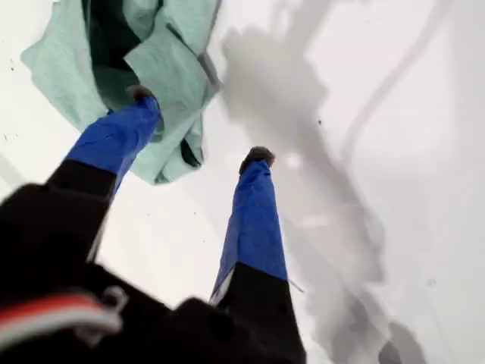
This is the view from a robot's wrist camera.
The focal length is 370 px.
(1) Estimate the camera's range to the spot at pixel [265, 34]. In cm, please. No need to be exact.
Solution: ~25 cm
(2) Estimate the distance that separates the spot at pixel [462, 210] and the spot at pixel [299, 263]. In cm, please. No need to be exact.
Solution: ~12 cm
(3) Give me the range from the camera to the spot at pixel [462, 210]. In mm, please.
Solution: ~248 mm
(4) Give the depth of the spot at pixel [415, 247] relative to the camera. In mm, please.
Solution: ~268 mm
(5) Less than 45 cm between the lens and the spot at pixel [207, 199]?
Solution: yes
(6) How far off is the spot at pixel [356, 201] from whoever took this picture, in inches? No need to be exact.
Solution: ~11 in
